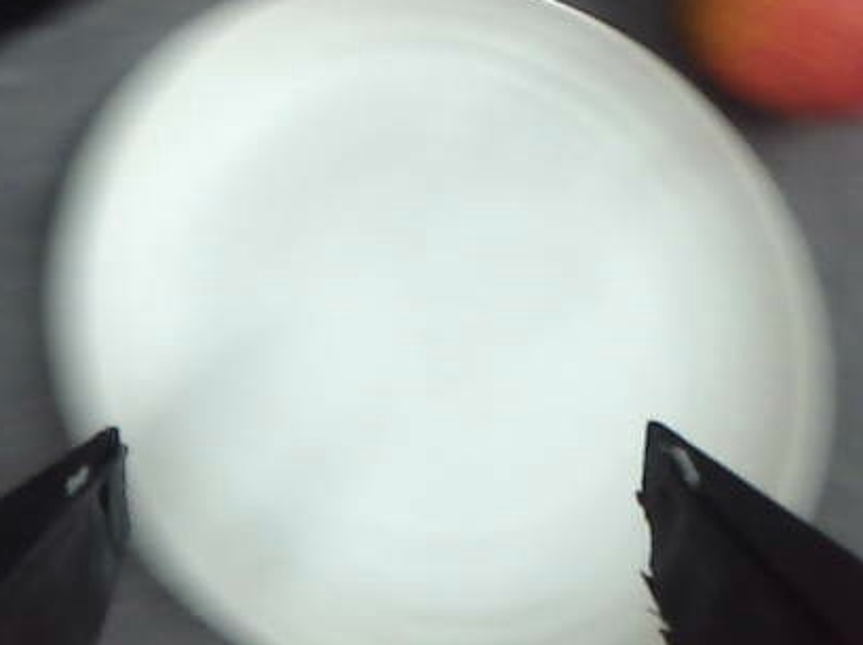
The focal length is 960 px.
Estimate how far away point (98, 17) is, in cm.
30.2
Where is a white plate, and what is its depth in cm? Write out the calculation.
Pixel: (408, 237)
Endpoints: (198, 610), (662, 66)
Apparent size = sqrt((662 - 198)^2 + (610 - 66)^2) = 715 px
Real size: about 20.8 cm
Distance from the camera = focal length * real size / apparent size = 960 * 20.8 / 715 = 27.9 cm
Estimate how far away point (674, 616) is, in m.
0.113
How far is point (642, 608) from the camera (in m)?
0.257
